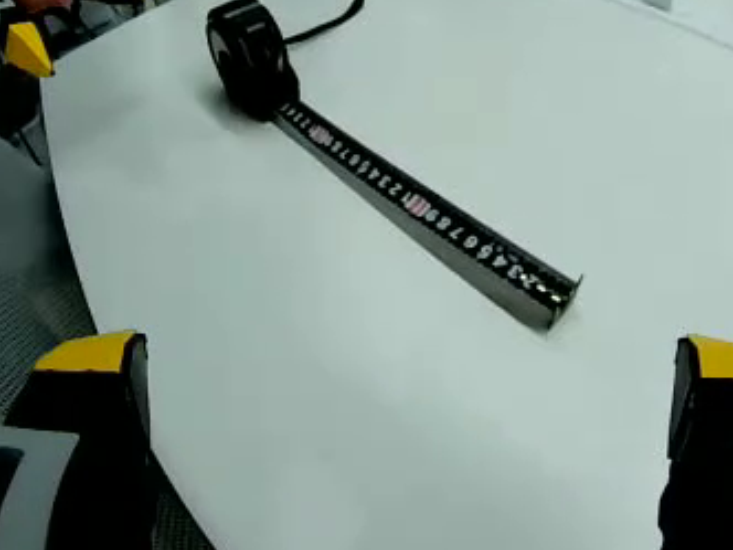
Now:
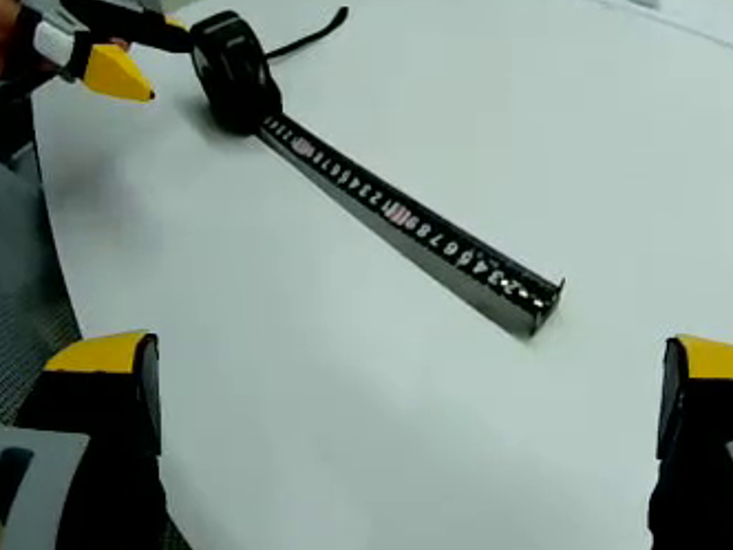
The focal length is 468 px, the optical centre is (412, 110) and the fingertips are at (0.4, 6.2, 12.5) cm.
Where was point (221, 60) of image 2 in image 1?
[240, 45]
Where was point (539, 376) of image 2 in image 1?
[553, 373]
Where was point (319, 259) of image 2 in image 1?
[330, 249]
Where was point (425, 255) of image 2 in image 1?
[444, 247]
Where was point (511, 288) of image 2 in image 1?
[529, 282]
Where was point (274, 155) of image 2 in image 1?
[291, 142]
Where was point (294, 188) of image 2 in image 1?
[311, 176]
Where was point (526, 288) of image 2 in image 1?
[544, 282]
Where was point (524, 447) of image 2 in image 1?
[538, 441]
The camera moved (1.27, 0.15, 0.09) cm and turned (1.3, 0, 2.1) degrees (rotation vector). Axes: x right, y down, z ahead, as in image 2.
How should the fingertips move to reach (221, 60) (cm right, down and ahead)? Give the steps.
Same point in image 1: (240, 45)
Lens distortion: too large to triangulate
Depth by eye ≈ 32.7 cm
Right of the camera ≈ -14.2 cm
Down from the camera ≈ -3.7 cm
From the fingertips = (right, down, depth) - fingertips = (-14.2, -3.7, 32.7) - (0.4, 6.2, 12.5) = (-14.6, -9.9, 20.2) cm
Between the fingers? no
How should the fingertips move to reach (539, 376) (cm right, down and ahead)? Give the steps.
Same point in image 1: (553, 373)
Lens distortion: too large to triangulate
Depth by eye ≈ 18.1 cm
Right of the camera ≈ 5.8 cm
Down from the camera ≈ 12.0 cm
From the fingertips = (right, down, depth) - fingertips = (5.8, 12.0, 18.1) - (0.4, 6.2, 12.5) = (5.4, 5.8, 5.6) cm
Between the fingers? no
